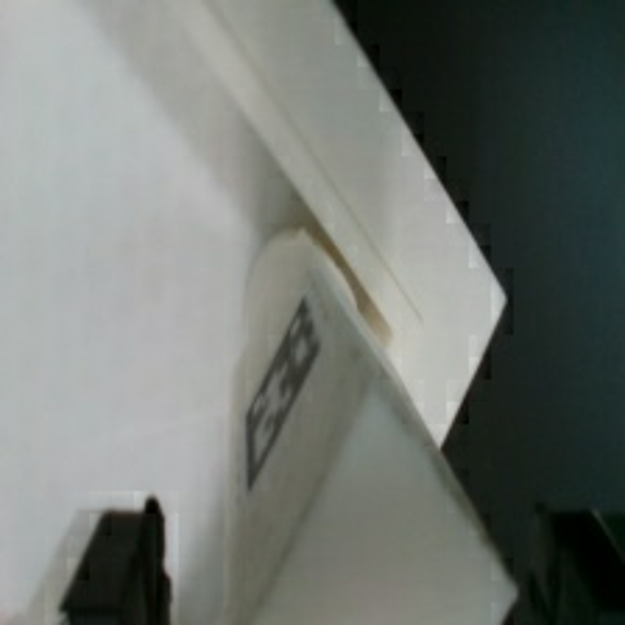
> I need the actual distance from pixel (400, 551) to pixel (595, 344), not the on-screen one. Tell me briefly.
That's roughly 15.6 cm.
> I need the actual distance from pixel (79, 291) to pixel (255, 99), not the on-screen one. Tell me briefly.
That's roughly 6.8 cm.
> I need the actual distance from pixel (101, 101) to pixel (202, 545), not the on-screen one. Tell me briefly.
That's roughly 8.8 cm.
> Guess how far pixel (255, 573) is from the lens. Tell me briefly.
Depth: 6.4 cm.
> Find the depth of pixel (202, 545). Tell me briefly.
About 15.6 cm.
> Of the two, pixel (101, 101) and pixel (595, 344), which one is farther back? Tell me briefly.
That's pixel (595, 344).
